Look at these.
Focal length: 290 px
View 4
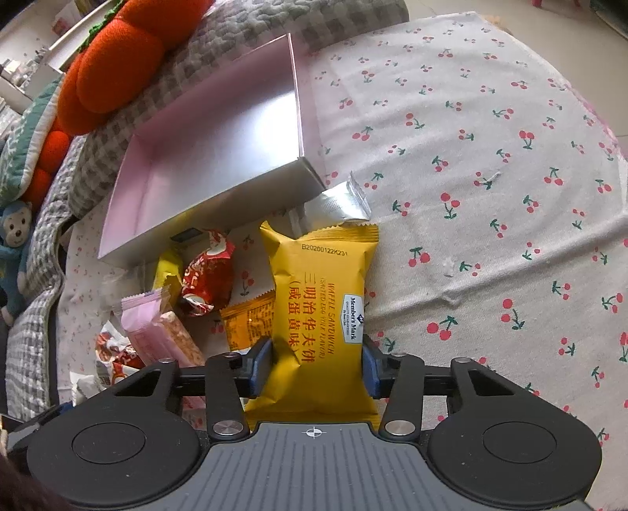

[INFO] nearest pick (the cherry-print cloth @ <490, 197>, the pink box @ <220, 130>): The cherry-print cloth.
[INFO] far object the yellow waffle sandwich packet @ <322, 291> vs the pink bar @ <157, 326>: The pink bar.
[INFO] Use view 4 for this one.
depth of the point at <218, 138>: 28.8cm.
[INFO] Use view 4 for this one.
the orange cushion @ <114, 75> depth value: 24.4cm.
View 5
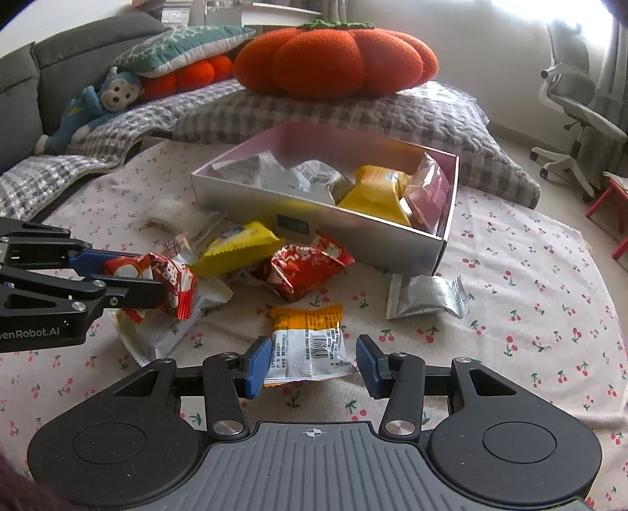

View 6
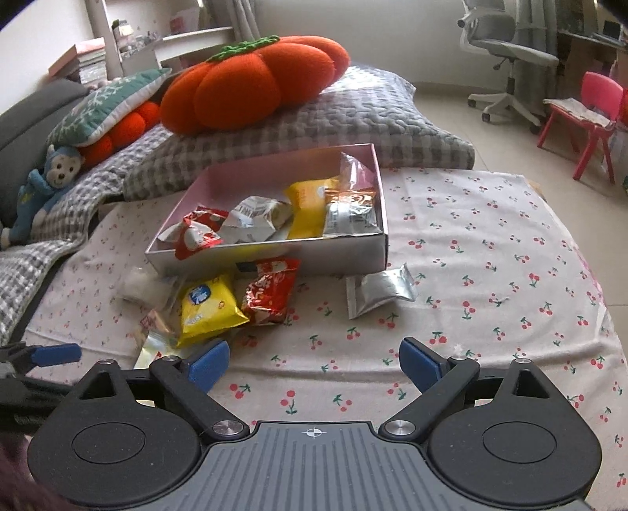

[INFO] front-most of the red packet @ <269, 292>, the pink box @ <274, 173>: The red packet.
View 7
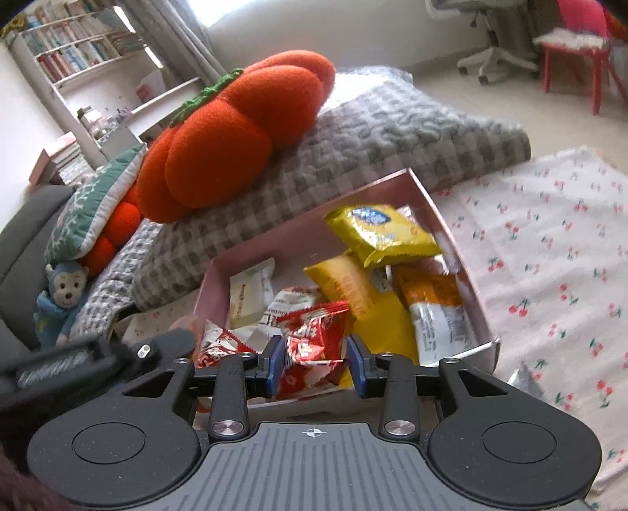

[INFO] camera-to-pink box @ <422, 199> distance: 24.3cm.
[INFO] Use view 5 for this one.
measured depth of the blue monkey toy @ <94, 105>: 47.6cm.
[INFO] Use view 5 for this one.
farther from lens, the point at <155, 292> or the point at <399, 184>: The point at <399, 184>.
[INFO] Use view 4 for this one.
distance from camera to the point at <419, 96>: 20.1cm.
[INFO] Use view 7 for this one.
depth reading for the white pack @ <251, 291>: 31.3cm.
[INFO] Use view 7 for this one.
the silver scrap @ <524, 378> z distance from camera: 12.9cm.
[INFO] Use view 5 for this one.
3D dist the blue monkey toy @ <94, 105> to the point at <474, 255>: 82.6cm.
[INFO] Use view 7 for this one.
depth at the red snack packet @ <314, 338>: 17.2cm.
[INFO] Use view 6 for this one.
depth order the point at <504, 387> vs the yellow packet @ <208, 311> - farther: The yellow packet @ <208, 311>.
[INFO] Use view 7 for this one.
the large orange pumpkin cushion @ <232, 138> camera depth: 29.1cm.
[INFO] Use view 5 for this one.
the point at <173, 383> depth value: 7.7cm.
